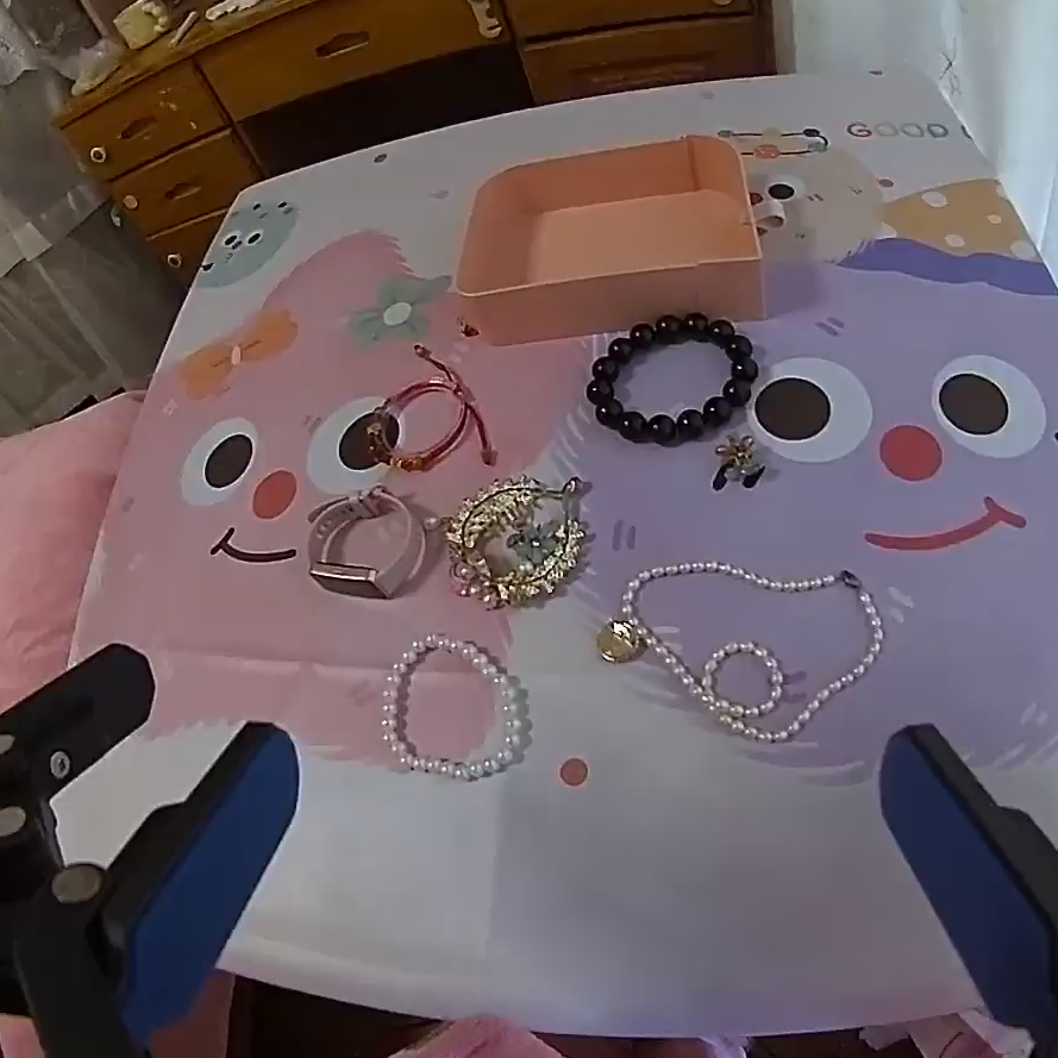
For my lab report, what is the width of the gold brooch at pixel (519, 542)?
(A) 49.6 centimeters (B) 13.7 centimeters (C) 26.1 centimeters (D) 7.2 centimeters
D
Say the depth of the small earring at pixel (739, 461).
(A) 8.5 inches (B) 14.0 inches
B
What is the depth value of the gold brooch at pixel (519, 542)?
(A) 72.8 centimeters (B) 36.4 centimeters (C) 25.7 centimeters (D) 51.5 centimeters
B
